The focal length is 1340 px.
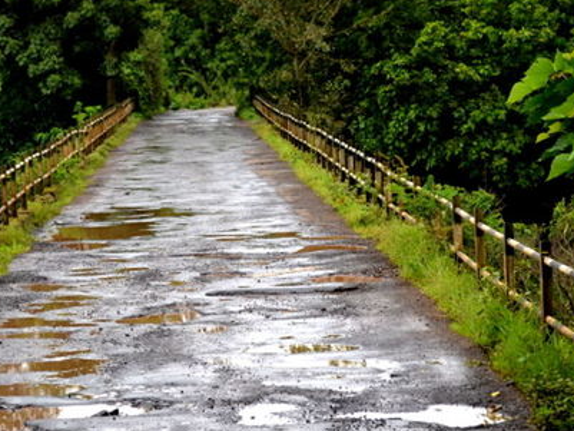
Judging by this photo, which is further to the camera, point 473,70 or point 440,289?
point 473,70

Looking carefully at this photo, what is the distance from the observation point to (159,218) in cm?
2194

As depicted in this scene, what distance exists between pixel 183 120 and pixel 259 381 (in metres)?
39.1

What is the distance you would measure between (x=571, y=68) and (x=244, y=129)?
3857 cm

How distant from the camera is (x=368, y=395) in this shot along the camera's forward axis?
987 cm

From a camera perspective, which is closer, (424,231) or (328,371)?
(328,371)

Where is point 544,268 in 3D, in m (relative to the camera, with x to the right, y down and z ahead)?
(2.07, 0.43, 11.05)

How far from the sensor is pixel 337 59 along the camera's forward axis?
3917cm

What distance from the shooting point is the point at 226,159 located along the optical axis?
33444 mm

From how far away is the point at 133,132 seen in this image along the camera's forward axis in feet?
143

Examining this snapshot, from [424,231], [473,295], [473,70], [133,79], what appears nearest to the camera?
[473,295]

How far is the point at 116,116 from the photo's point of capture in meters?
43.3

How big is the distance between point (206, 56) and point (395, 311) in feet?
154

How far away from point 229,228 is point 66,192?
22.2 ft

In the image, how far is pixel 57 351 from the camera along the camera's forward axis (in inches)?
462

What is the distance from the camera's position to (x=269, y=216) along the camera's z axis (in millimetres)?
21999

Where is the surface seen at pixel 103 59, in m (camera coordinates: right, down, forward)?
(-6.27, -5.35, 45.79)

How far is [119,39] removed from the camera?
1812 inches

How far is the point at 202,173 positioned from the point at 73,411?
20437 mm

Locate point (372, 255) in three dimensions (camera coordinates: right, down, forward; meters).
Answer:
(1.08, 0.51, 17.19)

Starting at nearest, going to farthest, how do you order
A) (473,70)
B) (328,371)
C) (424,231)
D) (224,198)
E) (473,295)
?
(328,371) → (473,295) → (424,231) → (224,198) → (473,70)

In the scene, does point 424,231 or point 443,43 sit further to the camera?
point 443,43

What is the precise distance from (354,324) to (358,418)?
3.59m
